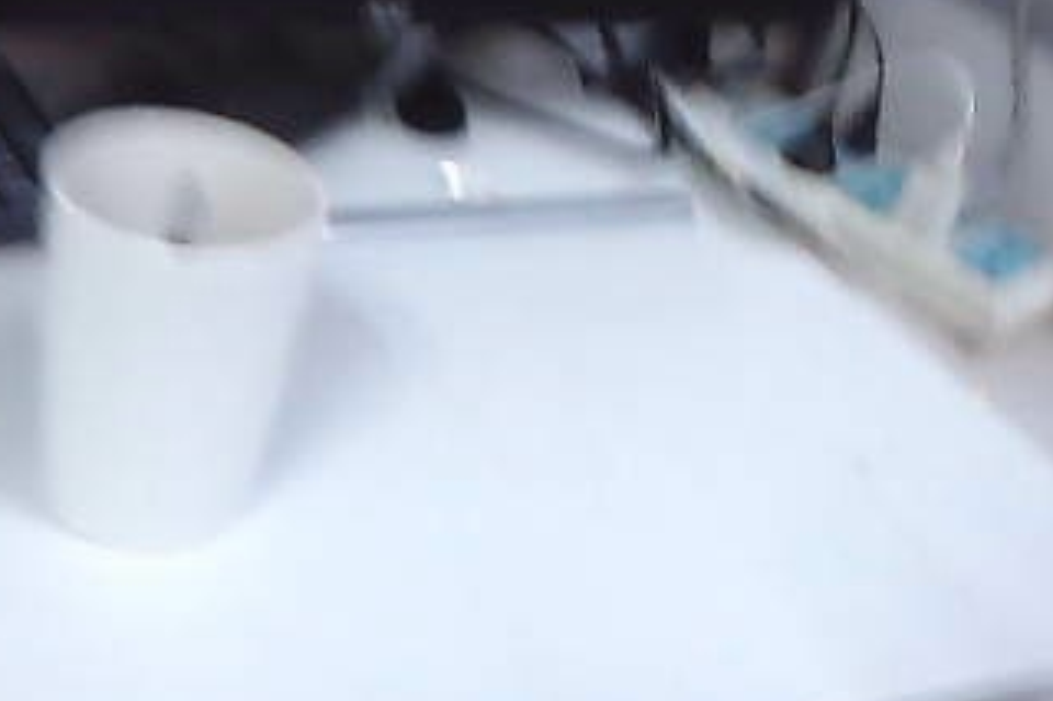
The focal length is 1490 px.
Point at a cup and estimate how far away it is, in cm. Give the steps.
Pixel: (162, 459)
Endpoints: (182, 110), (182, 544)
Size in pixels = 544 - 110 = 434 px
Physical size ≈ 14.0 cm
Distance from the camera = focal length · physical size / size in pixels = 1490 · 14.0 / 434 = 48.1 cm
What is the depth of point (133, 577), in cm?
48.3
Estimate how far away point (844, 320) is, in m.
0.743
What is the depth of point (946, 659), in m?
0.549
